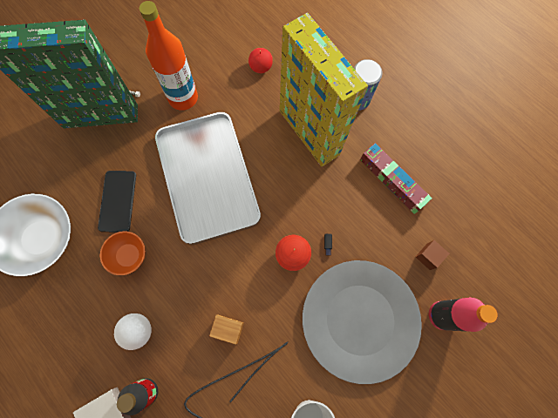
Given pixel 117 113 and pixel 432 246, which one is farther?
pixel 117 113

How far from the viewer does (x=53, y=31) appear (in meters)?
0.719

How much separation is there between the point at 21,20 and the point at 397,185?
42.09 inches

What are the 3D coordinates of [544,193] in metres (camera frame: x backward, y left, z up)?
(-0.967, -0.638, 0.037)

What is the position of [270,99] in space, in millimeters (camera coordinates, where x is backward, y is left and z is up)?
(-1023, 21, 278)

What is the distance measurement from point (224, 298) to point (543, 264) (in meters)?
0.730

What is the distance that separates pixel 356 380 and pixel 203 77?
0.807m

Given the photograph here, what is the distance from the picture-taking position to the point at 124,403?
2.358 feet

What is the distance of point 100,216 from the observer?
0.924 meters

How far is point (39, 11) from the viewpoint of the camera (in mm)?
1082

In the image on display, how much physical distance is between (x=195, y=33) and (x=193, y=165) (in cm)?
38.0

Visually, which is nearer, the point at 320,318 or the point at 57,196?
the point at 320,318

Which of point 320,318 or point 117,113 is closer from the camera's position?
point 320,318

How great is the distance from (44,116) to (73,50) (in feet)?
1.129

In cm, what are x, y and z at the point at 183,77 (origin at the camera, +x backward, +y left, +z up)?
(-89.6, 21.3, 29.4)

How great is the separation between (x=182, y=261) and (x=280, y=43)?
621 millimetres

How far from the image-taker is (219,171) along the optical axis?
0.964 m

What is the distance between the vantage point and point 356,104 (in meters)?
0.736

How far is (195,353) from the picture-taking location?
0.855 meters

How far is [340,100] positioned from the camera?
690mm

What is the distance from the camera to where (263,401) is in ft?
2.731
